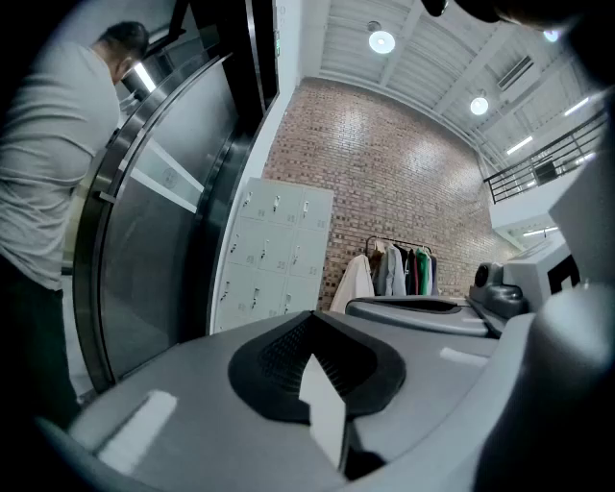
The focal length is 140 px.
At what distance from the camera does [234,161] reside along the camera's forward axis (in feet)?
3.871

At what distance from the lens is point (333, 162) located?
6.313 feet

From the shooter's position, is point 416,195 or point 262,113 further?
point 416,195

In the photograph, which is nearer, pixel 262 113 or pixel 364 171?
pixel 262 113

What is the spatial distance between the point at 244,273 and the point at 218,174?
0.950 meters

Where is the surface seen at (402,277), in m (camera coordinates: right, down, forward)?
(0.903, 0.322, 1.235)

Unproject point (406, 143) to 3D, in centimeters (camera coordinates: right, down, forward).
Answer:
(194.3, -197.8, 218.8)

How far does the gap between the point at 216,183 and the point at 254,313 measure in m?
1.225

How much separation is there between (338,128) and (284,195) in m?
1.817

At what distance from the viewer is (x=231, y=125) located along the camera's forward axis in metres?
1.092

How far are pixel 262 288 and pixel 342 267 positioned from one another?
0.960m

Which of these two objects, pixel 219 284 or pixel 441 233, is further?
pixel 441 233

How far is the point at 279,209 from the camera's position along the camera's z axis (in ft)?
4.358

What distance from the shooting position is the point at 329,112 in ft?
6.905

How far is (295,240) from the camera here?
4.252ft

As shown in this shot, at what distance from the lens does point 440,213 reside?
2.010 meters

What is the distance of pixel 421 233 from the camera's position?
1902mm

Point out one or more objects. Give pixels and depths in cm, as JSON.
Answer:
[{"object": "lockers", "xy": [273, 255], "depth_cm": 125.9}]
